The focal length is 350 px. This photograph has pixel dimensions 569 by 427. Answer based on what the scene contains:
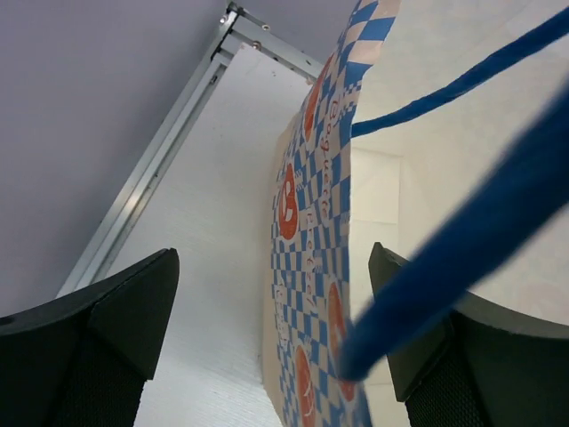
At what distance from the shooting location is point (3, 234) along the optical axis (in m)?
0.220

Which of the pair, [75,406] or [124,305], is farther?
[124,305]

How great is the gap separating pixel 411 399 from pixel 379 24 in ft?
0.459

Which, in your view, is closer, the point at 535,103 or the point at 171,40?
the point at 535,103

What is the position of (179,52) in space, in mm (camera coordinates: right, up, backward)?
(-109, 162, -339)

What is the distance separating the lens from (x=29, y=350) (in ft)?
0.233

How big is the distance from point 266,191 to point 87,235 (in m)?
0.189

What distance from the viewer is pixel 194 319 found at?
14.12 inches

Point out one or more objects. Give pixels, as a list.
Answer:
- blue cord handle (462, 222)

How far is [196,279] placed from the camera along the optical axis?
36.4 centimetres

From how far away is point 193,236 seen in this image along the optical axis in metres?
0.368

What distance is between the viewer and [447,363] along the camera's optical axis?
0.296 ft

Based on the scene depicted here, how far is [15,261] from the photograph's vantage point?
0.825ft

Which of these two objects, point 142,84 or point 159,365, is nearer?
point 142,84

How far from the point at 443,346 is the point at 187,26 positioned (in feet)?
1.134

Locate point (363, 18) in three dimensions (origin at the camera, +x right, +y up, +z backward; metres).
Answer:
(0.031, 0.083, -0.144)

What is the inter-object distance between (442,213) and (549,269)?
0.177 meters

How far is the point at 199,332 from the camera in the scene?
0.358 meters
